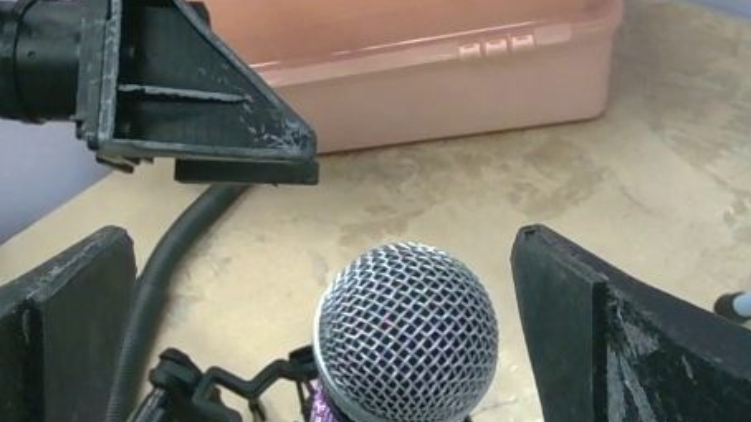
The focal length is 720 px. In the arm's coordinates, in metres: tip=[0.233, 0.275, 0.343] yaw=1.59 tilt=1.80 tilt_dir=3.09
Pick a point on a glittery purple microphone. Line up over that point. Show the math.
Glittery purple microphone: at (407, 320)
Spot straight below the gripper: (383, 382)
Gap right in the image ~ 0.010 m
Gap up in the image ~ 0.011 m
Image right, in the arm's axes = (cos(yaw), sin(yaw)) = (cos(1.59), sin(1.59)) = (-0.019, 1.000)
Image up, in the arm's axes = (-sin(yaw), cos(yaw)) = (-1.000, -0.019)
Move = gap right * image right + gap up * image up = 0.010 * (-0.019, 1.000) + 0.011 * (-1.000, -0.019) = (-0.011, 0.010) m
Target = tip + move = (0.233, 0.275) + (-0.011, 0.010) = (0.222, 0.285) m
Length of the move = sqrt((-0.011)**2 + 0.010**2) = 0.015 m
Lined up before moving (within 0.02 m)? 0.015 < 0.02, so yes
